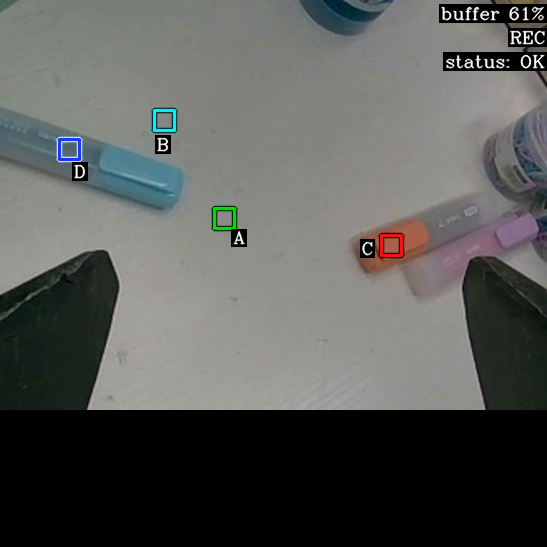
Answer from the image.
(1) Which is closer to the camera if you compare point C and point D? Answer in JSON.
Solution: {"result": "point D"}
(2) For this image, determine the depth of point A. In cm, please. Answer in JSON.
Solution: {"result_cm": 36.4}
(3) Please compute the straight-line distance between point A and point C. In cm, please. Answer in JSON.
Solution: {"result_cm": 10.2}
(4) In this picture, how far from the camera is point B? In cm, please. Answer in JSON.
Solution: {"result_cm": 36.8}
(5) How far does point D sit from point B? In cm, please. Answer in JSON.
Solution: {"result_cm": 6.3}
